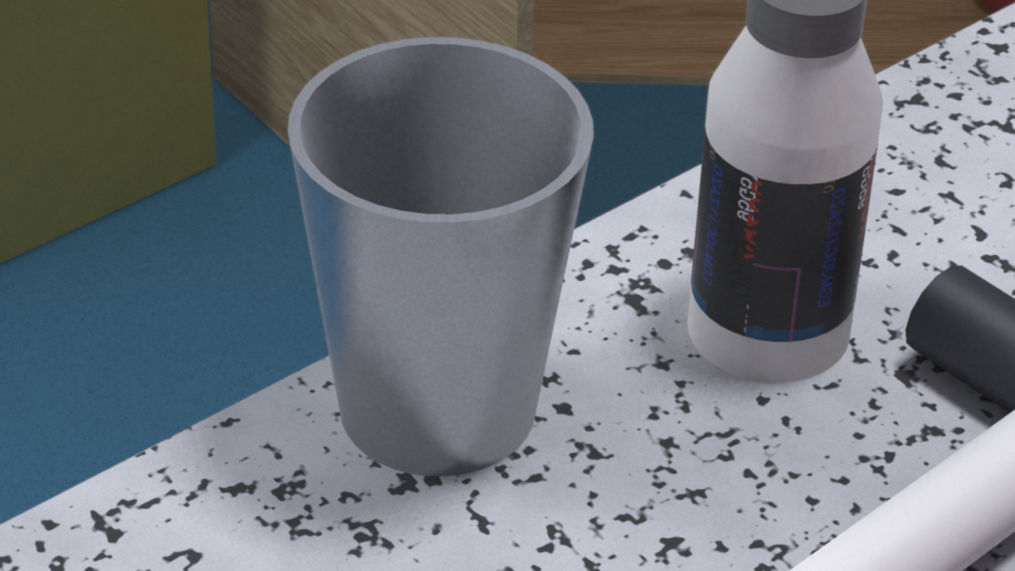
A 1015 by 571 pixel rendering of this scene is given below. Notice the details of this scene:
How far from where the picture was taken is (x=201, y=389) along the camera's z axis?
2.042 m

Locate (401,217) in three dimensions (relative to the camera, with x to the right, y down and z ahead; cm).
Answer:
(-2.5, -1.6, 64.5)

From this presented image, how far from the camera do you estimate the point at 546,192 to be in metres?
0.654

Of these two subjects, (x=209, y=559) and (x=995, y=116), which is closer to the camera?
(x=209, y=559)

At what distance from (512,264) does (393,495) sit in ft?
0.270

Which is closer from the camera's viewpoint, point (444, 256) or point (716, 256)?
point (444, 256)

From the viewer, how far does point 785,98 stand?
2.263 feet

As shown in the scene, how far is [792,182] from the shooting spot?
70.0 cm

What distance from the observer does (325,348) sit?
208.0 cm

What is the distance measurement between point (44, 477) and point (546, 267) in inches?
52.96

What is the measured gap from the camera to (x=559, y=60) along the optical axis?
7.735ft

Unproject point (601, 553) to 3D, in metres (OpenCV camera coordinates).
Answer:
(0.024, 0.069, 0.695)

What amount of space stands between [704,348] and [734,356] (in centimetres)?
1.1

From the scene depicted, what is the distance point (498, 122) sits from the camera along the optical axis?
0.708m

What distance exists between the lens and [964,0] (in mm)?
2443

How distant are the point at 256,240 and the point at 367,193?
1470 mm

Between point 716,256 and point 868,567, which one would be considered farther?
point 716,256
